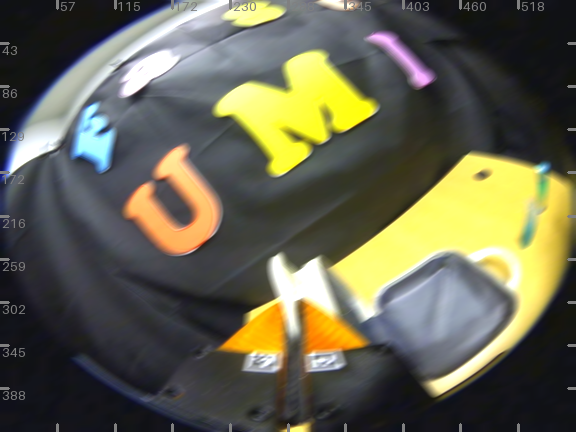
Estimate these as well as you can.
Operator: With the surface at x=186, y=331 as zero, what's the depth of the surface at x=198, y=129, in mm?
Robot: around -75 mm
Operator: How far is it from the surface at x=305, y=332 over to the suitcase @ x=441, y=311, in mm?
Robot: around 331 mm
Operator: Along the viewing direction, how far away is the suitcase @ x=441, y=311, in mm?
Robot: around 220 mm
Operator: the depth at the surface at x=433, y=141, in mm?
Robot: around 435 mm
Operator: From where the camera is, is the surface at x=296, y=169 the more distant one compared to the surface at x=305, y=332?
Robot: yes
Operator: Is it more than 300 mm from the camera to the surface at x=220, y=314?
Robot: yes
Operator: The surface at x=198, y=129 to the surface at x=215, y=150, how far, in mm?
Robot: around 80 mm
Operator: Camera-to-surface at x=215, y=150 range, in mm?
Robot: around 407 mm
